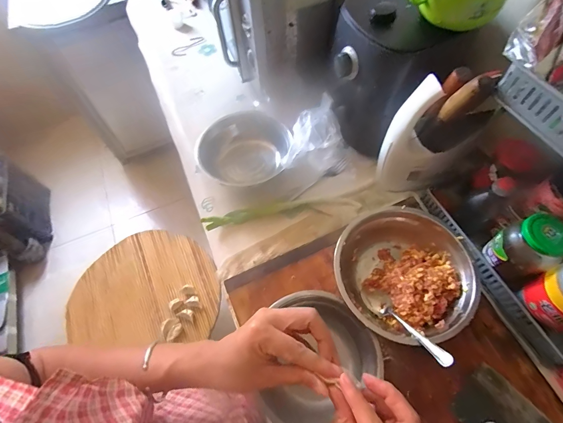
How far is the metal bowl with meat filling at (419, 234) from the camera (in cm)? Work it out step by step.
Opposite edges: (334, 275), (477, 276)
True size parallel to the image plane ≈ 22.9 cm
Size in pixels = √((477 − 334)² + (276 − 275)²) = 143 px
Focal length ≈ 300 px
Distance from the camera = focal length × true size / size in pixels = 300 × 22.9 / 143 = 48.0 cm
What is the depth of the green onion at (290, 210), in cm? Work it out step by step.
Opposite edges: (201, 223), (355, 200)
True size parallel to the image plane ≈ 32.1 cm
Size in pixels = √((355 − 201)² + (223 − 200)²) = 156 px
Distance from the camera = focal length × true size / size in pixels = 300 × 32.1 / 156 = 61.7 cm
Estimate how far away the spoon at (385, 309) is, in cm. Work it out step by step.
Opposite edges: (361, 291), (454, 362)
True size parallel to the image plane ≈ 17.0 cm
Size in pixels = √((454 − 361)² + (362 − 291)²) = 117 px
Distance from the camera = focal length × true size / size in pixels = 300 × 17.0 / 117 = 43.6 cm
